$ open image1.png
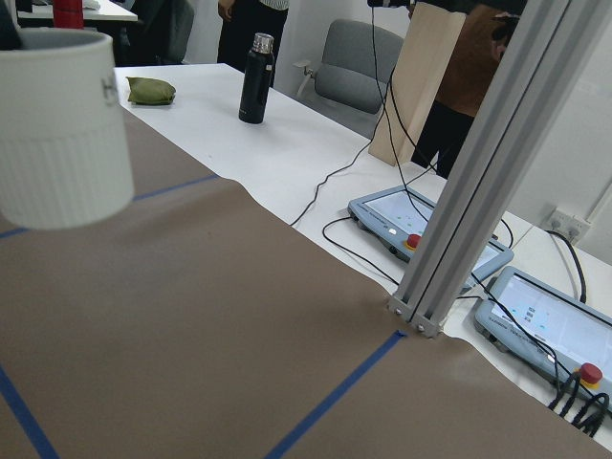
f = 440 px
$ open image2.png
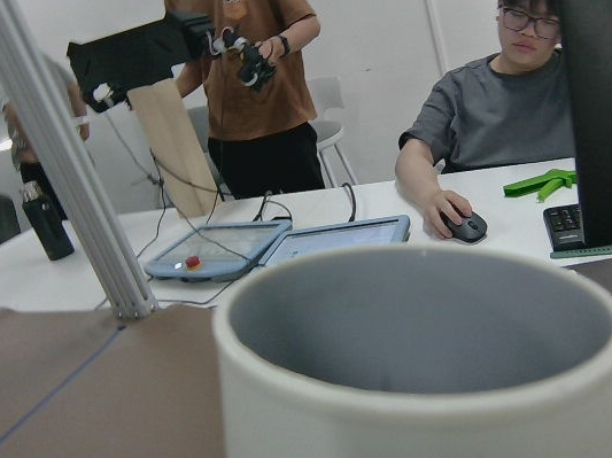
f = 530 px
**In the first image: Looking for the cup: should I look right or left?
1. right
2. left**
2

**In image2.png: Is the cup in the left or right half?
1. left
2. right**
2

